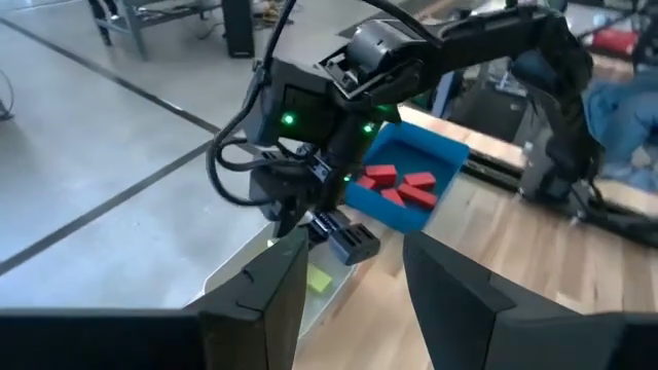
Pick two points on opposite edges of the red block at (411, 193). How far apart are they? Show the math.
Actual span ~ 7.6 cm
Edge pixels: (397, 188), (435, 203)
Span in pixels = sqrt((435 - 397)**2 + (203 - 188)**2) = 41 px
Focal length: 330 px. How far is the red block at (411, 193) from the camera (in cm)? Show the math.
Depth = focal length * actual span / span in pixels = 330 * 7.6 / 41 = 61.2 cm
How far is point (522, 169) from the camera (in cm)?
72.9
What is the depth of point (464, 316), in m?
0.069
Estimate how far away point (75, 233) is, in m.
1.596
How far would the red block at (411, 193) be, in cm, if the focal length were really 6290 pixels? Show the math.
Depth = focal length * actual span / span in pixels = 6290 * 7.6 / 41 = 1166.0 cm
